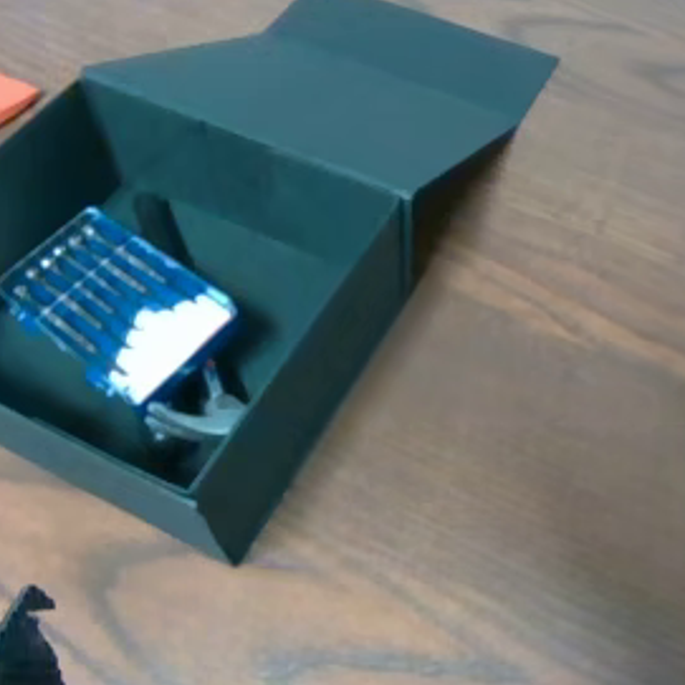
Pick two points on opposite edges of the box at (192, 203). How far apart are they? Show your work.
Physical size ≈ 21.6 cm
Edge pixels: (44, 109), (388, 327)
Size in pixels = √((388 - 44)² + (327 - 109)²) = 407 px
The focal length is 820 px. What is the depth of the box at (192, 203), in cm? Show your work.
Distance = focal length · physical size / size in pixels = 820 · 21.6 / 407 = 43.5 cm
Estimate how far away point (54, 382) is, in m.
0.428
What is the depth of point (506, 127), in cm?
53.6
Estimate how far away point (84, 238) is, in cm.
44.2
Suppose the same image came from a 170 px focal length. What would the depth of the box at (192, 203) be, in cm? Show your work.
Distance = focal length · physical size / size in pixels = 170 · 21.6 / 407 = 9.0 cm
